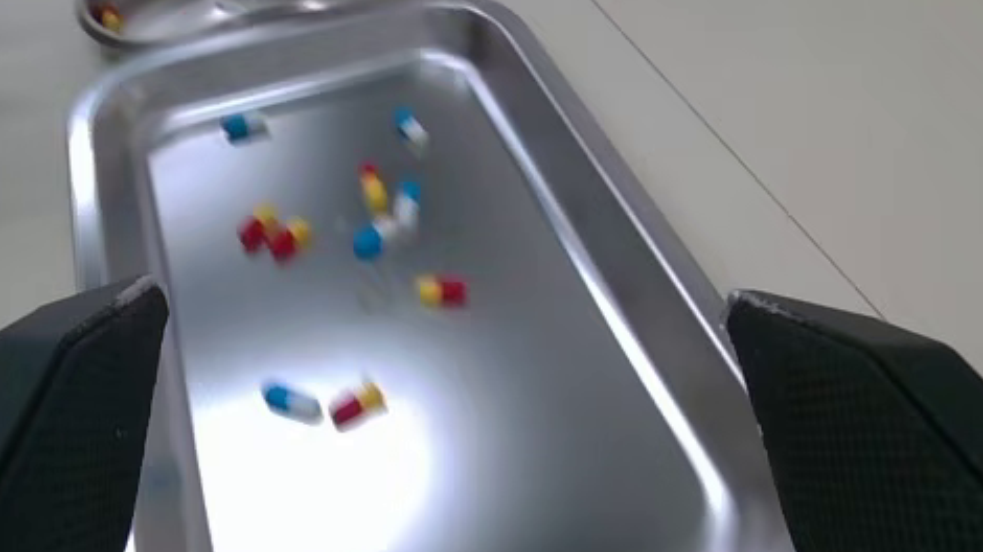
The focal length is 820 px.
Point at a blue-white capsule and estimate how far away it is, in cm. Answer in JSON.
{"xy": [291, 404], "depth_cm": 28.7}
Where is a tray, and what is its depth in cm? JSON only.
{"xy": [551, 511], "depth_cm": 25.9}
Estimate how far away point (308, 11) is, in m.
0.400
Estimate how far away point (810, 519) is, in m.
0.085
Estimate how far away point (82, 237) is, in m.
0.318
